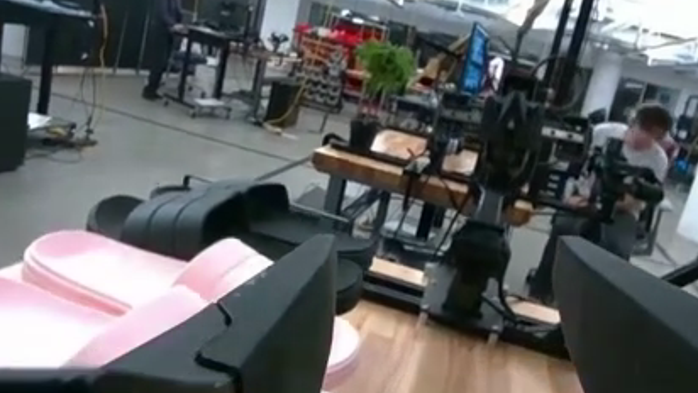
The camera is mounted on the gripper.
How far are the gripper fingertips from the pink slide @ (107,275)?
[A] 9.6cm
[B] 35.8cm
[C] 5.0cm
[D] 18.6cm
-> [B] 35.8cm
